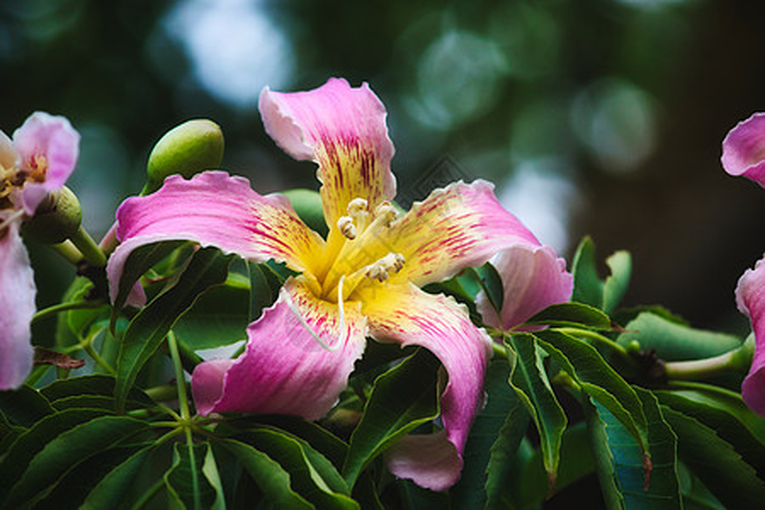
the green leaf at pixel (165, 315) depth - 35.1cm
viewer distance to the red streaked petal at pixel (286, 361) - 32.6cm
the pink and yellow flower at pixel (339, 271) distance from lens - 38.1cm
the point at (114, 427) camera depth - 34.2cm
